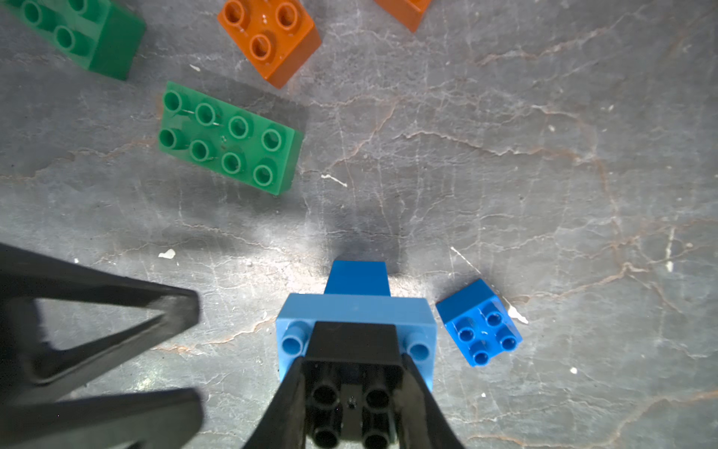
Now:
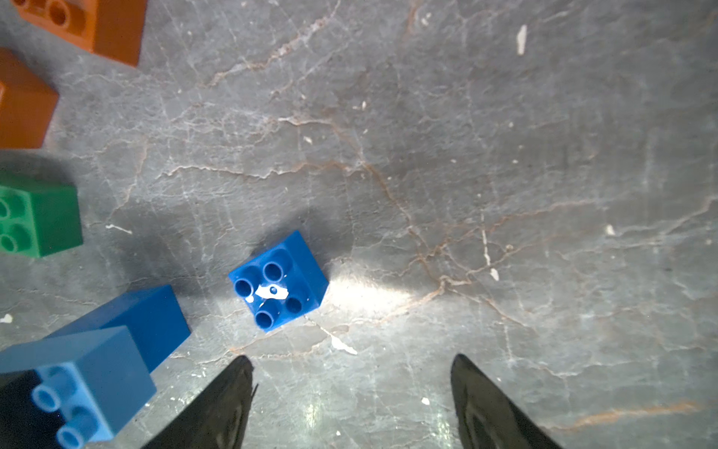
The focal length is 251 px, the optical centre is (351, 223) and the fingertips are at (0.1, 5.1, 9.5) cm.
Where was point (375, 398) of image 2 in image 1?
[529, 364]
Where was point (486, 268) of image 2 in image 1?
[664, 260]
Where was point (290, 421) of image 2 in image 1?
[440, 381]
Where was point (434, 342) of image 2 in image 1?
[599, 319]
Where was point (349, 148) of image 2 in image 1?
[585, 142]
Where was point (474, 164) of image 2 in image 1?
[685, 173]
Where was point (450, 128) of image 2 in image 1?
[675, 140]
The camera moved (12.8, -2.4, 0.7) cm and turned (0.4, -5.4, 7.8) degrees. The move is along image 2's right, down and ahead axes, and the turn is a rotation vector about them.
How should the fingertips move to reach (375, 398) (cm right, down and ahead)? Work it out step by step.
In image 1: (529, 364)
Lens distortion: small
Without the rotation = (529, 364) rotated by (-0.4, 5.4, -7.8) degrees = (588, 348)
Shift in x = 588 − 375 = 213 px
Pixels from centre = 588 − 351 = 237 px
Depth = (focal length × move right − pixels from centre × move ahead) / shift = (251 × 12.8 − 237 × 0.7) / 213 = (3212.8 − 165.9) / 213 = 3046.9 / 213 = 14.3 cm
Right of the camera ≈ 1.4 cm
Down from the camera ≈ 9.3 cm
From the fingertips = (right, down, depth) − fingertips = (1.4, 9.3, 14.3) − (0.1, 5.1, 9.5) = (1.3, 4.2, 4.8) cm
Is that point where the fingertips would close? no
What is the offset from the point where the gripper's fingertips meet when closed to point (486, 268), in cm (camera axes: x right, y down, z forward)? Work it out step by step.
In image 1: (664, 260)
Lens distortion: small
Without the rotation = (664, 260) rotated by (-0.4, 5.4, -7.8) degrees = (736, 216)
Shift in x = 736 − 486 = 250 px
Pixels from centre = 736 − 351 = 385 px
Depth = (focal length × move right − pixels from centre × move ahead) / shift = (251 × 12.8 − 385 × 0.7) / 250 = (3212.8 − 269.5) / 250 = 2943.3 / 250 = 11.8 cm
Right of the camera = (x − centre x) × depth / focal length = (486 − 351) × 11.8 / 251 = 6.3 cm
Down from the camera = (y − centre y) × depth / focal length = (268 − 223) × 11.8 / 251 = 2.1 cm
From the fingertips = (right, down, depth) − fingertips = (6.3, 2.1, 11.8) − (0.1, 5.1, 9.5) = (6.2, -3.0, 2.3) cm
Is that point where the fingertips would close? no
